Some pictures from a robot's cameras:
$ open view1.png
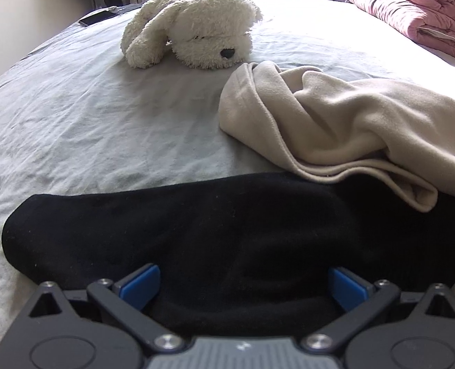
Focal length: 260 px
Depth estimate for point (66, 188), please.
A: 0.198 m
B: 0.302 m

A

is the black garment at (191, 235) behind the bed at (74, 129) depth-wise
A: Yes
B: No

B

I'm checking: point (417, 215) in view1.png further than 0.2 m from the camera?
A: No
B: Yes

A

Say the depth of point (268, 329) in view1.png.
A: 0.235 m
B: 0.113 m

B

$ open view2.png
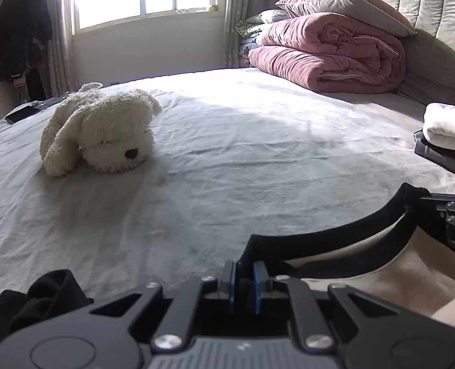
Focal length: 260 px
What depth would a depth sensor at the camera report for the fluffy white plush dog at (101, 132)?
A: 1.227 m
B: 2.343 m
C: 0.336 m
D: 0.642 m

C

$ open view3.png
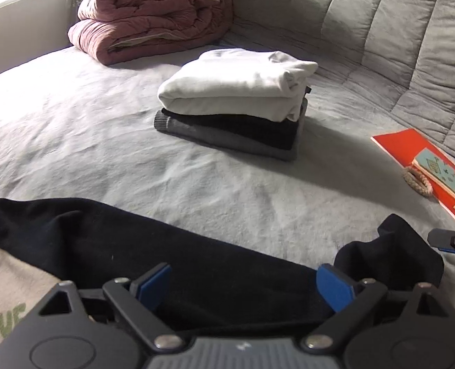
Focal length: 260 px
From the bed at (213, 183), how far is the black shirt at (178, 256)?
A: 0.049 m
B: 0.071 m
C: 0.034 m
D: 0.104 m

D

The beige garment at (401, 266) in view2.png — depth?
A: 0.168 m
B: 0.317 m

A

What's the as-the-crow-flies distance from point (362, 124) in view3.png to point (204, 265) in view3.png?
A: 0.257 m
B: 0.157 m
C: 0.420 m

C

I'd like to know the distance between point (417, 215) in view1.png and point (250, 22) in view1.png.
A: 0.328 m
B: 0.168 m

A

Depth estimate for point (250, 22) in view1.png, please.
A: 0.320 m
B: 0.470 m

A

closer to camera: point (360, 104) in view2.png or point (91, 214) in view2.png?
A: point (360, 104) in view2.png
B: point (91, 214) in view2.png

B

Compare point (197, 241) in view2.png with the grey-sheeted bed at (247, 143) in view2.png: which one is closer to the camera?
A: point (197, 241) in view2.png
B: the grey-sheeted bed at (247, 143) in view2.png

A

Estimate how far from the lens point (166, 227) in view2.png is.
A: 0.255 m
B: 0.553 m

A

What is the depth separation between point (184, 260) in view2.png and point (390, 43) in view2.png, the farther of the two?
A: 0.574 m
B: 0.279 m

A

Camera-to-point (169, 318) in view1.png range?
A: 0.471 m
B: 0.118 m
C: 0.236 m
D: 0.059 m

B

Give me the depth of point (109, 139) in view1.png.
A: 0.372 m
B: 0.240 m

B

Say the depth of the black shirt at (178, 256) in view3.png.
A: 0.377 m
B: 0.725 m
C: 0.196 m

C

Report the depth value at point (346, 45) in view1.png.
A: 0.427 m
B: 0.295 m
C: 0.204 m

A

